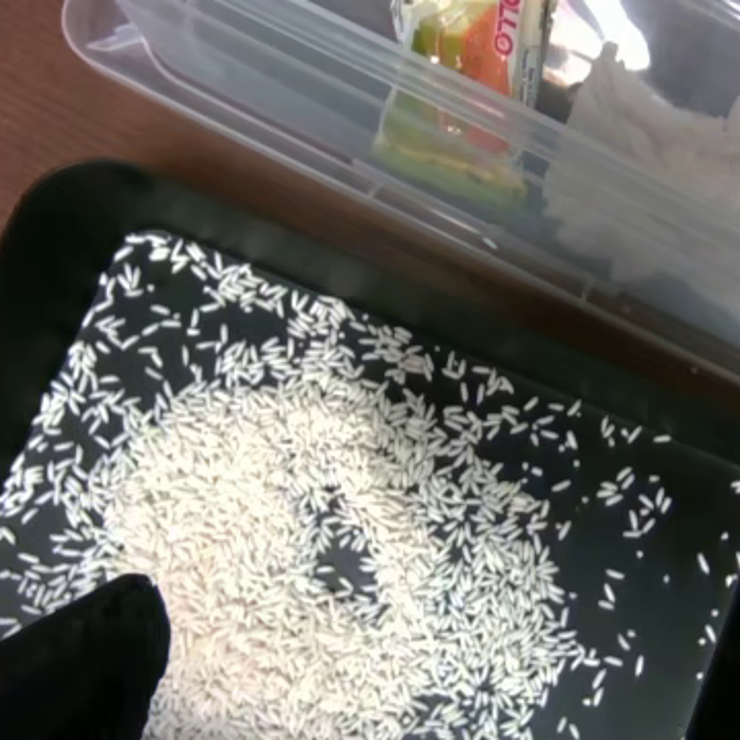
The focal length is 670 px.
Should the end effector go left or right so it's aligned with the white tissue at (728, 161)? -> The white tissue at (728, 161) lies to the gripper's right.
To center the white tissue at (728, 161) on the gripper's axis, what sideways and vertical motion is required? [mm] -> The in-plane displacement from the gripper axis to the white tissue at (728, 161) amounts to 84 mm right and 39 mm up.
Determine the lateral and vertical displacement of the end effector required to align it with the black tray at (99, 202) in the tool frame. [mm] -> To center the black tray at (99, 202) on the tool axis, the gripper moves 117 mm left and 28 mm up.
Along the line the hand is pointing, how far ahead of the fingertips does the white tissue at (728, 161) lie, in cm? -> In the gripper's forward direction, the gap from the tips to the white tissue at (728, 161) measures 15.2 cm.
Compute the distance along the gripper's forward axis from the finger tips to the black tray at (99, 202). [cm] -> Only counting the approach direction, the black tray at (99, 202) is forward of the fingertip plane by 14.1 cm.
